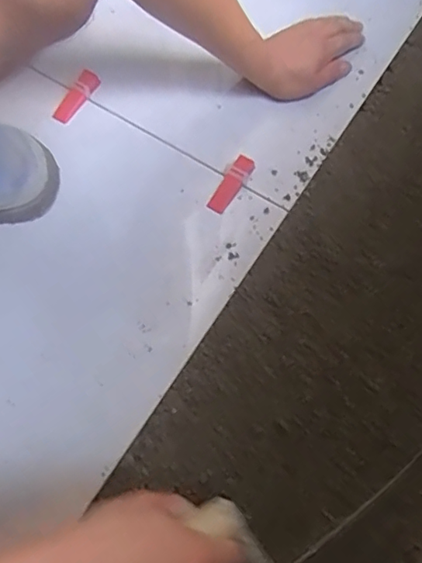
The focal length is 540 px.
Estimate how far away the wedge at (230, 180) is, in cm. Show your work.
Edge pixels: (249, 157), (212, 210)
Actual size ≈ 7.2 cm
Apparent size = √((249 − 212)² + (210 − 157)²) = 65 px
Distance = focal length × actual size ÷ apparent size = 540 × 7.2 ÷ 65 = 59.8 cm
